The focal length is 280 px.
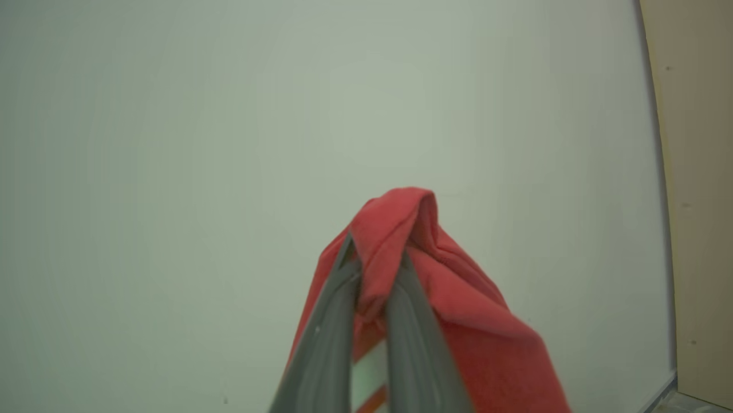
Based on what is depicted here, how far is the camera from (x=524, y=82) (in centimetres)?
69.7

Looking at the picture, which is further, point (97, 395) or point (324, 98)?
point (324, 98)

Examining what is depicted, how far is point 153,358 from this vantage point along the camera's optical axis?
0.356 meters

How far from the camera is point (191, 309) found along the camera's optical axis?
1.250 feet

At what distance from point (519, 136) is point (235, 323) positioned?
72.7 centimetres

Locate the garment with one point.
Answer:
(457, 298)

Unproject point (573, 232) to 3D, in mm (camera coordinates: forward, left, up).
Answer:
(759, -566, -34)

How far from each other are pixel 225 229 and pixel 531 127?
2.418ft

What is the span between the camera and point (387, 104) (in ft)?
1.747

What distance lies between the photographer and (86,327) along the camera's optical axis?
0.328m

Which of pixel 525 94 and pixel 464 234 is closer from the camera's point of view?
pixel 464 234

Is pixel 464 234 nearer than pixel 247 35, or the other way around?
pixel 247 35

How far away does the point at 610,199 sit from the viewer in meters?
0.845

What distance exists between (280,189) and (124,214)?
206 millimetres

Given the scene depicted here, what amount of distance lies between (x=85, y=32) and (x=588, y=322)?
1228mm

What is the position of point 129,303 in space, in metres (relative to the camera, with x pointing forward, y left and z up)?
(0.350, 0.314, -0.110)

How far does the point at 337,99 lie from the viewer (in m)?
0.491

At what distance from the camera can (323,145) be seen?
1.556 feet
